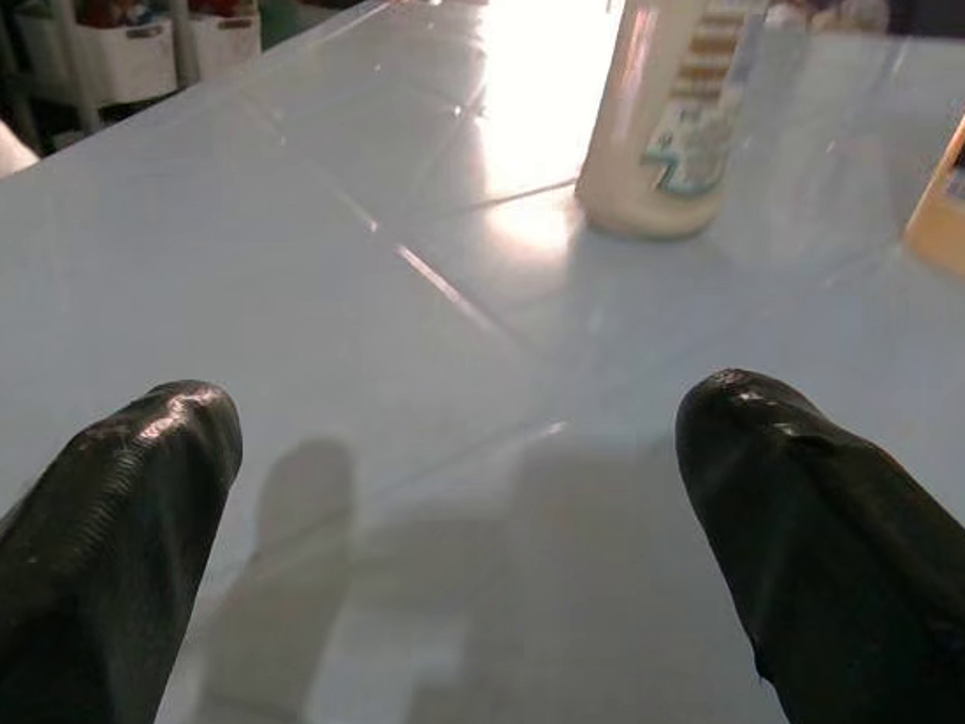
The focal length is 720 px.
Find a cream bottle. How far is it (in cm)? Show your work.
Position in the image: (651, 181)
Edge pixels: (610, 74), (740, 105)
Span in the image = sqrt((740 - 610)^2 + (105 - 74)^2) = 134 px
Actual span: about 4.5 cm
Distance from the camera = focal length * actual span / span in the image = 720 * 4.5 / 134 = 24.2 cm
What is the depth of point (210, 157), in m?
0.315
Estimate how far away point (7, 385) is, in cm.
17.1
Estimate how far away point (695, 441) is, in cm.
9.5
